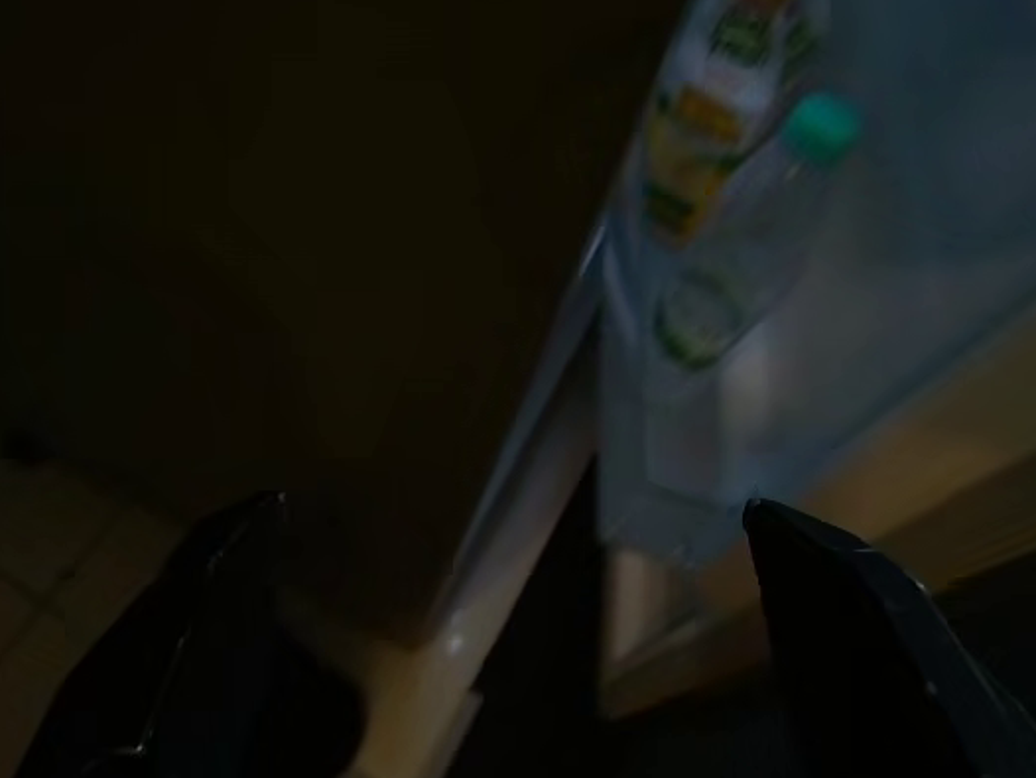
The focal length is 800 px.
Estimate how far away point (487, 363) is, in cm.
27.4
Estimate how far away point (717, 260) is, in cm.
36.3
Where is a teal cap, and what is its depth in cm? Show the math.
Position in the image: (822, 127)
Opposite edges: (794, 110), (850, 147)
Apparent size = √((850 − 794)² + (147 − 110)²) = 67 px
True size ≈ 2.5 cm
Distance = focal length × true size / apparent size = 800 × 2.5 / 67 = 29.9 cm
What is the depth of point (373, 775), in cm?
67.3
